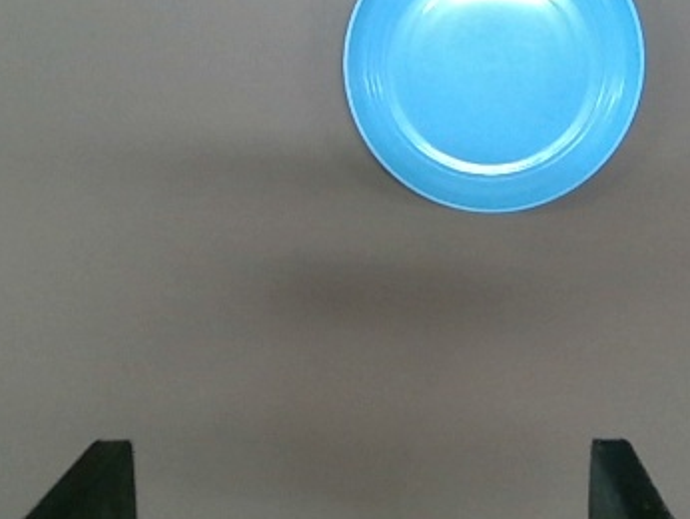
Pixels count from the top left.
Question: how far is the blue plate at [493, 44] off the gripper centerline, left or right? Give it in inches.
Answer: I'd say 2.5 in right.

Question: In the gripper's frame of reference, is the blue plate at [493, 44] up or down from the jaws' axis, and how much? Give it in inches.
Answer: It's 4.4 in up in the gripper's frame.

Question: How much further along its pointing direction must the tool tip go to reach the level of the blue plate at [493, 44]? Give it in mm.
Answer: 373 mm ahead.

